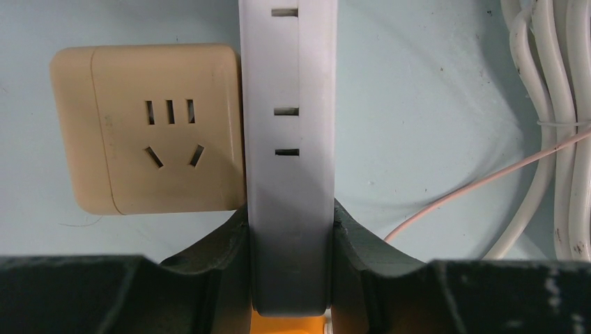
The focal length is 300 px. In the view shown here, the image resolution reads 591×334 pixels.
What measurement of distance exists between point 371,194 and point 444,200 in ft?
0.138

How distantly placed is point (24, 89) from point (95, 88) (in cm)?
18.7

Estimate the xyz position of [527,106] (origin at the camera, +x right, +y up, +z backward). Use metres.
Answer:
(0.121, 0.032, -0.156)

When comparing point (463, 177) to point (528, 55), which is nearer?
point (528, 55)

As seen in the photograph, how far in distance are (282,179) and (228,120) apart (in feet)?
0.083

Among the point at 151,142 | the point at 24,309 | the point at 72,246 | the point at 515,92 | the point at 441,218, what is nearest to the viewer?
the point at 24,309

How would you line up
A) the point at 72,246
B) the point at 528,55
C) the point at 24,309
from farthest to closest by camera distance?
the point at 72,246 > the point at 528,55 > the point at 24,309

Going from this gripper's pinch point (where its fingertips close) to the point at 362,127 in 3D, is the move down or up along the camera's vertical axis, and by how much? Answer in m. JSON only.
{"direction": "up", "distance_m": 0.042}

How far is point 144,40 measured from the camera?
0.189m

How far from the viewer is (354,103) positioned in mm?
173

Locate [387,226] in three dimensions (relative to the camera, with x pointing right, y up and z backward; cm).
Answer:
(5.6, -3.7, -18.8)

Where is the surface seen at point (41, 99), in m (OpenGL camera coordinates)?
(-0.185, 0.049, -0.214)

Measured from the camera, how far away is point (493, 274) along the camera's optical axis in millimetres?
32

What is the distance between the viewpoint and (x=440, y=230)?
0.597 ft

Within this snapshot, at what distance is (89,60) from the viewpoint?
3.49 inches

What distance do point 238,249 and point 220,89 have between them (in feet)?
0.159

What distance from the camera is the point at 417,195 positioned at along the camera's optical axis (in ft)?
0.589

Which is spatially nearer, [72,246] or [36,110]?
[36,110]

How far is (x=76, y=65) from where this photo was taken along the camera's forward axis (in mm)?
88

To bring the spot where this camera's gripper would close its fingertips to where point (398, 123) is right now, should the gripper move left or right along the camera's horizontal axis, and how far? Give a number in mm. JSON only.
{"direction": "right", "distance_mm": 59}

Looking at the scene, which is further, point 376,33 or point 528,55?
point 376,33

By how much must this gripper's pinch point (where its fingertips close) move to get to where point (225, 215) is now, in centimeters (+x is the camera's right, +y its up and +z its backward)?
(-4.8, -1.4, -5.8)

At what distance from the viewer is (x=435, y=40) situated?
157 mm

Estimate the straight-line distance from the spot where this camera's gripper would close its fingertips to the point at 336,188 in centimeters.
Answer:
4.9

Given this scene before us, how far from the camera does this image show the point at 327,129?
0.095 m

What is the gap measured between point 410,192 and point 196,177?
0.426 feet

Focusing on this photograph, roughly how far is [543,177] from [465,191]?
37mm
